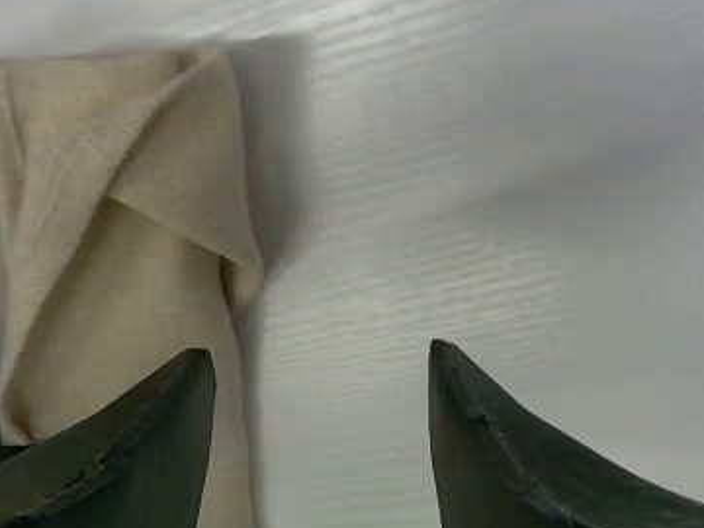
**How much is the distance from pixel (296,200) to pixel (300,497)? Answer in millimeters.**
Around 99 mm.

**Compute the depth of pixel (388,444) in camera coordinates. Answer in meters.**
Pixel (388,444) sits about 0.232 m away.

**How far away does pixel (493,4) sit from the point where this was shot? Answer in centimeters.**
That's 18.0 cm.

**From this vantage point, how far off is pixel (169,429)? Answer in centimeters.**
I'd say 11.1 cm.

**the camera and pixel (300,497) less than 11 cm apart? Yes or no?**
No.

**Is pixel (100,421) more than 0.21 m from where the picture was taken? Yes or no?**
No.

